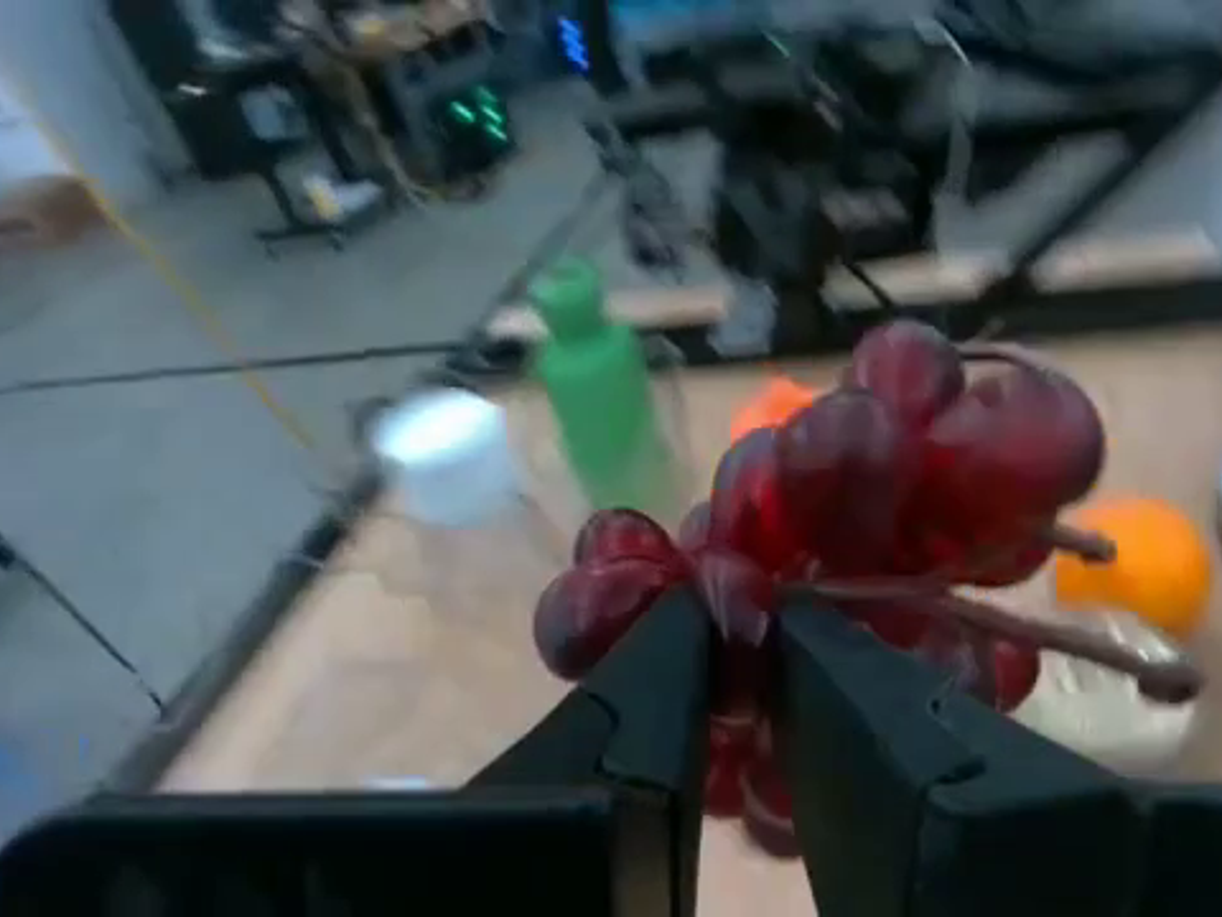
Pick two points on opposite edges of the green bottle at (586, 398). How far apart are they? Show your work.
Actual size ≈ 6.9 cm
Endpoints: (552, 410), (649, 377)
Size in the image = √((649 − 552)² + (410 − 377)²) = 102 px
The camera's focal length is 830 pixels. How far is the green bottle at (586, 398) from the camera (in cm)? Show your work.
Depth = focal length × actual size / size in the image = 830 × 6.9 / 102 = 56.1 cm
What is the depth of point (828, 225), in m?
0.51
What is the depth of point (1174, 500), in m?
0.52
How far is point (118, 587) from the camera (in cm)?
227.2
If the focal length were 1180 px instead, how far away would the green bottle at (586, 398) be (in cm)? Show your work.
Depth = focal length × actual size / size in the image = 1180 × 6.9 / 102 = 79.8 cm
